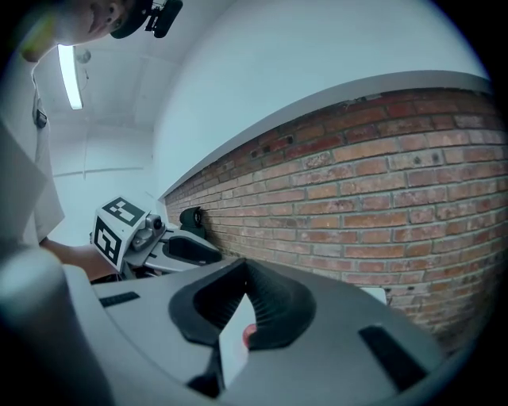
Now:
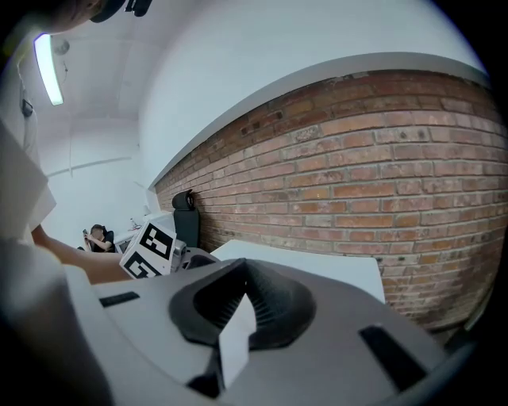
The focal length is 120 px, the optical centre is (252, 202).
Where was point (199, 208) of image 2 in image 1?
[206, 225]
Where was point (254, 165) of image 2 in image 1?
[263, 189]
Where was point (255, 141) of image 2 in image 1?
[265, 165]
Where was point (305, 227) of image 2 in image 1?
[313, 255]
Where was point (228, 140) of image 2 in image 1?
[238, 162]
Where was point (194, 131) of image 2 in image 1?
[205, 151]
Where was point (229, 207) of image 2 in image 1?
[236, 228]
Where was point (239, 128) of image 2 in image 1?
[249, 150]
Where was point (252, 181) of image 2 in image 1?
[260, 205]
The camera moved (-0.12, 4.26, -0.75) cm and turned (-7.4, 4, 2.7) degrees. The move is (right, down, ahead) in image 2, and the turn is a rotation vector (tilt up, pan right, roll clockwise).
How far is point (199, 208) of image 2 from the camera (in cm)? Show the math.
Match in image 1: (206, 225)
Lens distortion: small
Without the rotation = (206, 225) rotated by (7.4, -4, -2.7) degrees = (198, 212)
Parallax in y = 212 − 208 = 4 px, too small to triangulate
Depth by eye ≈ 96.2 cm
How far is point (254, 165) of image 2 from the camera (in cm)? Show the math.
Match in image 1: (263, 189)
Lens distortion: small
Without the rotation = (263, 189) rotated by (7.4, -4, -2.7) degrees = (254, 173)
Parallax in y = 173 − 165 = 8 px, too small to triangulate
Depth by eye ≈ 56.4 cm
